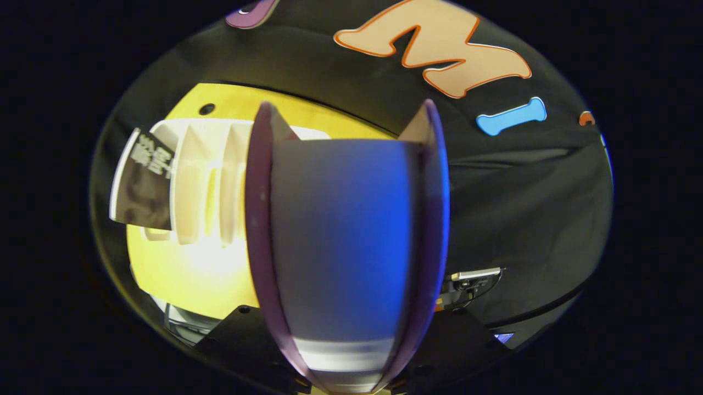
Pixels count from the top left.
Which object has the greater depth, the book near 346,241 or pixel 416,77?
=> pixel 416,77
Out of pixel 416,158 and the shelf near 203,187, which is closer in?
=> pixel 416,158
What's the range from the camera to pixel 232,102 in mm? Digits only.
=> 359
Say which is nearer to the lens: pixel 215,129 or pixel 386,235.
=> pixel 386,235
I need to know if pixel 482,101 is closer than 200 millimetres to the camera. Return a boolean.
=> False
